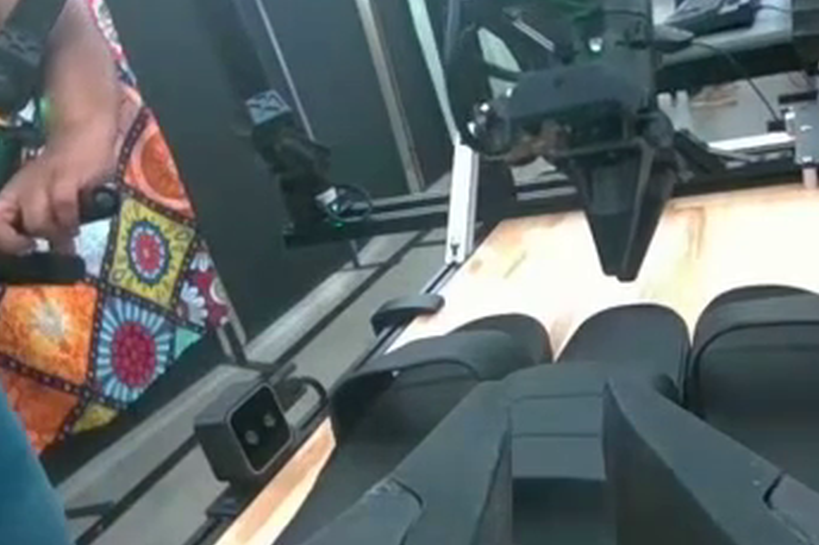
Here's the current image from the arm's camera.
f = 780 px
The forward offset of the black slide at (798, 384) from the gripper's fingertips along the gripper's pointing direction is 22 centimeters.
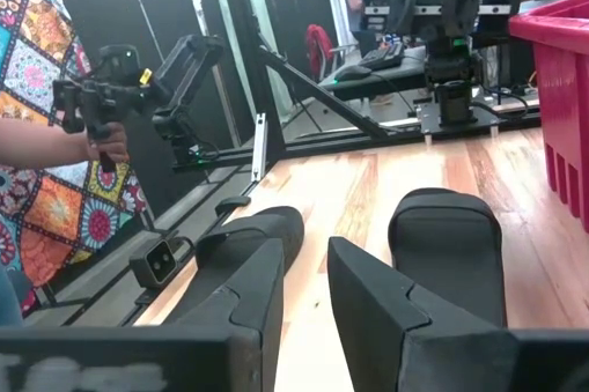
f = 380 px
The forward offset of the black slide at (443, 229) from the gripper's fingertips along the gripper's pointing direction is 22 centimeters.
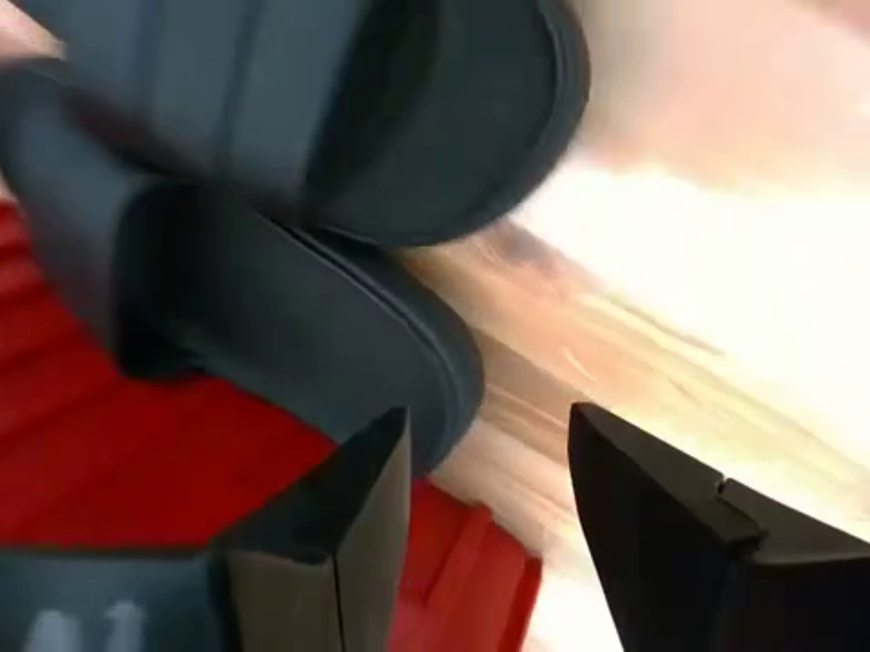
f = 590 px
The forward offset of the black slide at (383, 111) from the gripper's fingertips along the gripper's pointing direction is 8 centimeters.
